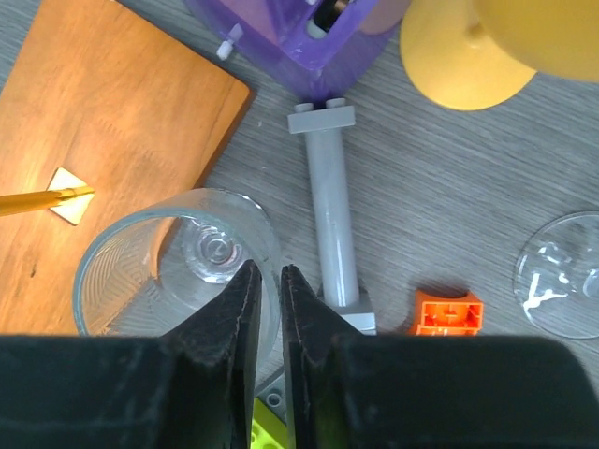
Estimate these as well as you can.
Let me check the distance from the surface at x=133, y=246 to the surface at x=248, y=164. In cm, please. 9.8 cm.
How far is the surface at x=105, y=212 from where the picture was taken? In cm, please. 22.4 cm.
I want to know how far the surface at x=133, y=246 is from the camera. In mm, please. 154 mm.
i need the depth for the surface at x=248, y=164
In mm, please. 235 mm.
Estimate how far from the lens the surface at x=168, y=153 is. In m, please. 0.216 m.
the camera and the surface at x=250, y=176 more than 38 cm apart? No.
